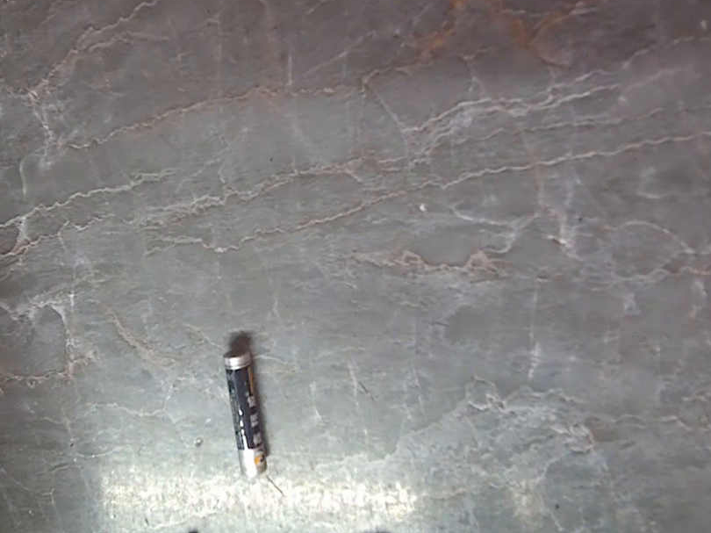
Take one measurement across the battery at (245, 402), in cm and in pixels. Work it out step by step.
Physical size ≈ 4.4 cm
Edges: (238, 350), (256, 477)
Apparent size = √((256 − 238)² + (477 − 350)²) = 128 px
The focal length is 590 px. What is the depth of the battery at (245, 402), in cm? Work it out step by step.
Distance = focal length × physical size ÷ apparent size = 590 × 4.4 ÷ 128 = 20.3 cm
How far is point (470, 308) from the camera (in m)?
0.206
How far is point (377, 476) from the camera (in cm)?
21.8
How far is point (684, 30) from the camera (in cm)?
18.7
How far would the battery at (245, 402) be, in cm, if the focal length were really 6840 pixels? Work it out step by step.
Distance = focal length × physical size ÷ apparent size = 6840 × 4.4 ÷ 128 = 235.1 cm
